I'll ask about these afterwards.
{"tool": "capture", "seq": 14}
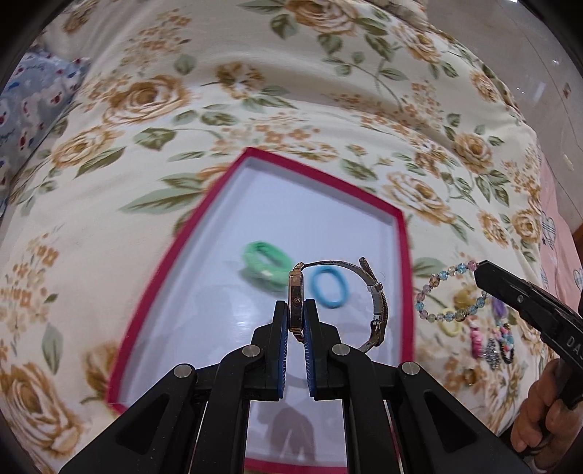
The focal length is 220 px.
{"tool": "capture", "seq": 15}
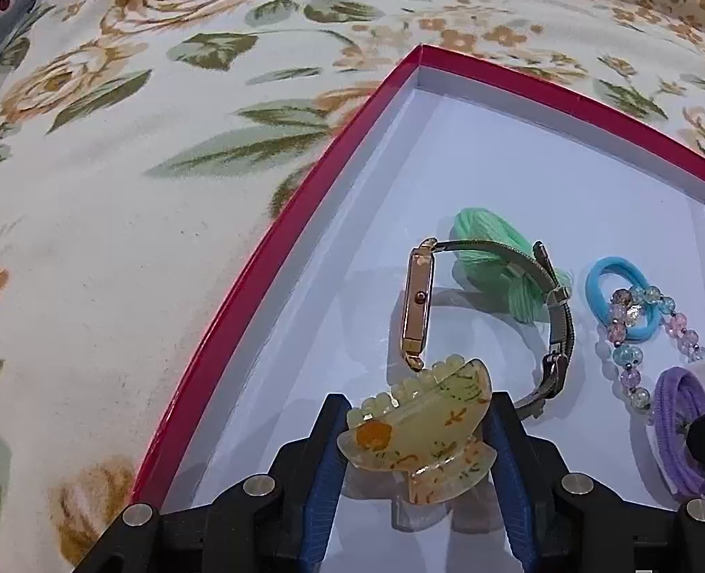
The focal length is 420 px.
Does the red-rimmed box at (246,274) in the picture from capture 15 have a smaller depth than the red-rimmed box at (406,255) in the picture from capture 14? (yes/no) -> Yes.
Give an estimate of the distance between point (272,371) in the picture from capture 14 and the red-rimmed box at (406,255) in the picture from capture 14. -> 20.8 centimeters.
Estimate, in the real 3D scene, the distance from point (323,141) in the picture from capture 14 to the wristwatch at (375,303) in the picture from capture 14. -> 31.3 centimeters.
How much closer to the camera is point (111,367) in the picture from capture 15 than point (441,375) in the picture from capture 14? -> 2.7 centimeters.
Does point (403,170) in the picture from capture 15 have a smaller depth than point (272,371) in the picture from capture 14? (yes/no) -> No.
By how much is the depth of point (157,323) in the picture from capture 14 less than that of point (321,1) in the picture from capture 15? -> 18.0 centimeters.
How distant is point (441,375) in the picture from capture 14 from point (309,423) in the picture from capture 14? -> 14.9 centimeters.
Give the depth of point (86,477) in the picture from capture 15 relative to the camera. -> 12.3 centimeters.
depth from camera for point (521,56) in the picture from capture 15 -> 28.2 centimeters.
